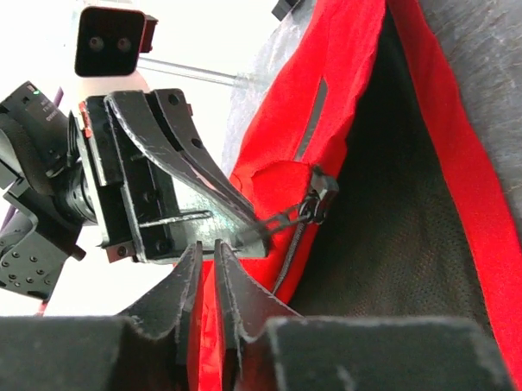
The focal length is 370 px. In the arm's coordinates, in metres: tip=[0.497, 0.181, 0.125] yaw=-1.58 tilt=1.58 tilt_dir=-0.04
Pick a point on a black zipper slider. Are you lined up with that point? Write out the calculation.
Black zipper slider: at (311, 209)
Where the gripper would land if it went straight down: (443, 285)
Offset right in the image: about 0.026 m (measured in the arm's xy plane; from this camera angle, the point appears left of the landing spot)
Offset up in the image: about 0.007 m
Image right, in the arm's axes = (cos(yaw), sin(yaw)) = (cos(-1.58), sin(-1.58)) = (-0.009, -1.000)
Image up, in the arm's axes = (-sin(yaw), cos(yaw)) = (1.000, -0.009)
Move = offset right * image right + offset up * image up = 0.026 * (-0.009, -1.000) + 0.007 * (1.000, -0.009) = (0.007, -0.026) m
New position = tip + move = (0.497, 0.181) + (0.007, -0.026) = (0.504, 0.155) m
Length of the move = sqrt(0.007^2 + (-0.026)^2) = 0.027 m
Lined up (within 0.02 m)? 0.027 >= 0.02, so no
